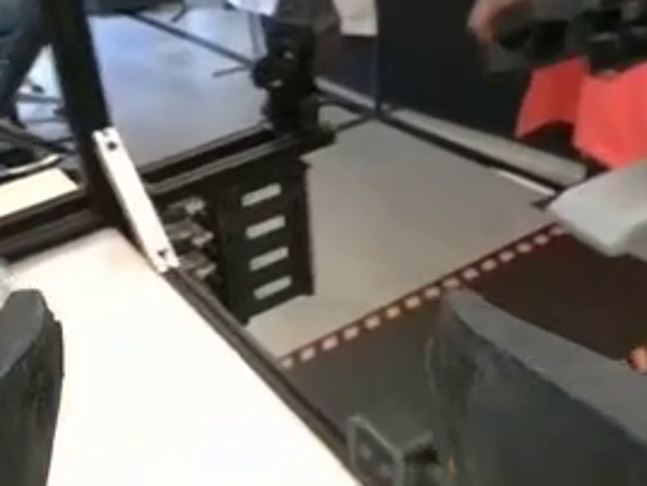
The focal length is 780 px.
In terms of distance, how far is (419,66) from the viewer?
293.0 cm

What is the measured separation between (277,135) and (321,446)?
456 millimetres

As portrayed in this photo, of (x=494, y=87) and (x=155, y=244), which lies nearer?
(x=155, y=244)

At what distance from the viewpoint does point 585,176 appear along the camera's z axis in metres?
2.578

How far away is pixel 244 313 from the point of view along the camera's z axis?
93.4 cm

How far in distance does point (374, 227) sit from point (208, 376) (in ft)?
6.220

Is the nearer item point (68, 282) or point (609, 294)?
point (68, 282)

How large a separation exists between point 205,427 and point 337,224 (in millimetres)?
1963

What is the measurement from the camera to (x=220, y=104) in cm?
331.6

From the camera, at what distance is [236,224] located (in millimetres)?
886

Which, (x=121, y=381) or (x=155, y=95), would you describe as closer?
(x=121, y=381)

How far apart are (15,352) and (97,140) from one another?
690 mm

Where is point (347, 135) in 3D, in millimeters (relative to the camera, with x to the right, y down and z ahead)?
(81, -418, 3078)

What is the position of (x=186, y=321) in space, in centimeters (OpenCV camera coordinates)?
(-11.7, 6.6, 65.3)

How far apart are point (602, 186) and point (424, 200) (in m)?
1.684

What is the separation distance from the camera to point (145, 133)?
308.9cm

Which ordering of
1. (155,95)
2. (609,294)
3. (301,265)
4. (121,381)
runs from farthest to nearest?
(155,95), (609,294), (301,265), (121,381)

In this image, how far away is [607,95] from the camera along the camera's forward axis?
233.1 centimetres

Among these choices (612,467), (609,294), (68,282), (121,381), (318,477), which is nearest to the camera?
(612,467)

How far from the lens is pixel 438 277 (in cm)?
221.8

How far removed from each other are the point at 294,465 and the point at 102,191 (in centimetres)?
37.9

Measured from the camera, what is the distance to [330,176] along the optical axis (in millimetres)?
2787

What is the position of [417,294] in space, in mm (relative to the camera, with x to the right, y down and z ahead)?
(235, 134, 2157)
